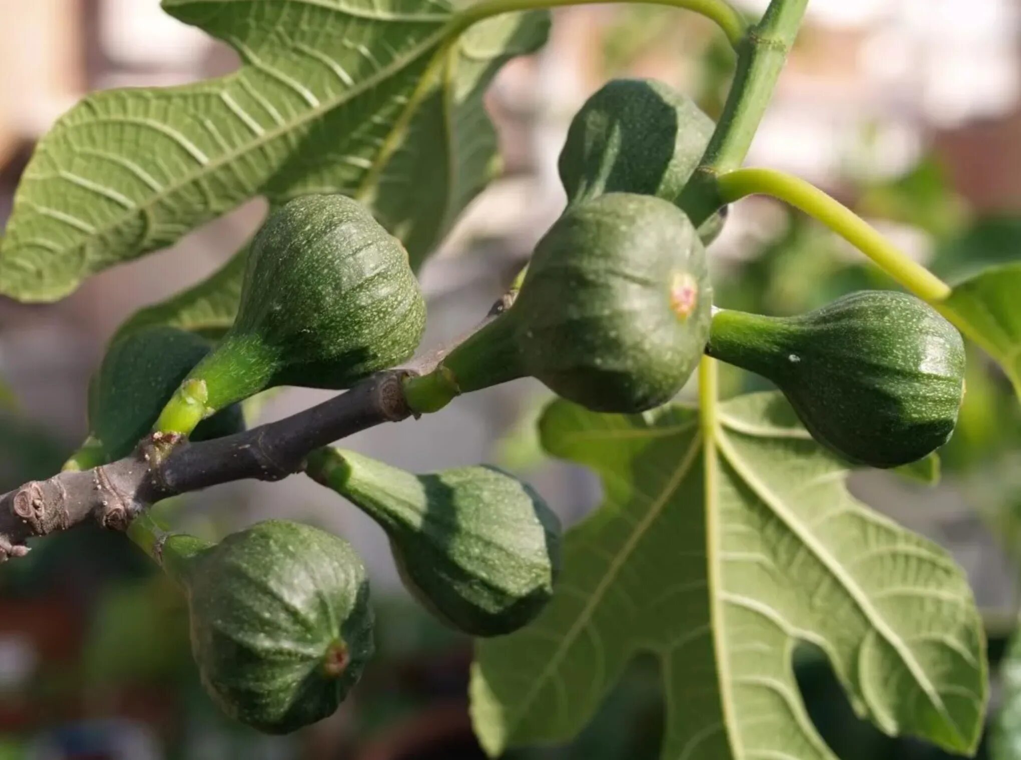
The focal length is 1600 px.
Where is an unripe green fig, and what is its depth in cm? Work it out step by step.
Location: (595, 313)
Edge pixels: (418, 411), (702, 251)
Apparent size = sqrt((702 - 418)^2 + (411 - 251)^2) = 326 px
Real size: about 4.8 cm
Distance = focal length * real size / apparent size = 1600 * 4.8 / 326 = 23.6 cm
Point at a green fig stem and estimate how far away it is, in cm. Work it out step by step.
Location: (837, 224)
Edge pixels: (739, 168), (950, 291)
Apparent size = sqrt((950 - 739)^2 + (291 - 168)^2) = 244 px
Real size: about 4.3 cm
Distance = focal length * real size / apparent size = 1600 * 4.3 / 244 = 28.2 cm
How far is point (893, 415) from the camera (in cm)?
25.4
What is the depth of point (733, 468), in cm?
36.2
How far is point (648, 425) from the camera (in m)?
0.363
